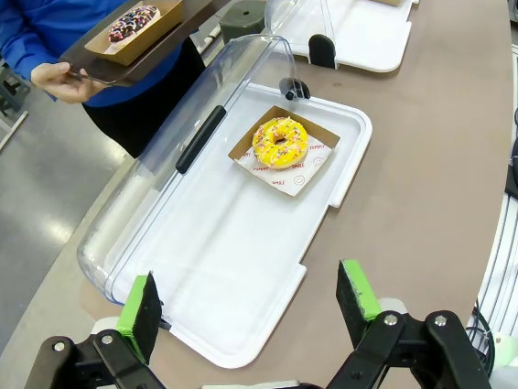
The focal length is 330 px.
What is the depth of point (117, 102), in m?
0.754
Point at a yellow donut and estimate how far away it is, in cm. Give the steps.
Location: (281, 141)
Endpoints: (255, 155), (305, 130)
Apparent size = sqrt((305 - 255)^2 + (155 - 130)^2) = 56 px
True size ≈ 9.3 cm
Distance from the camera = focal length * true size / apparent size = 330 * 9.3 / 56 = 54.8 cm
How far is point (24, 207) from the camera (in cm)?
206.8
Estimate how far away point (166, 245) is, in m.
0.537
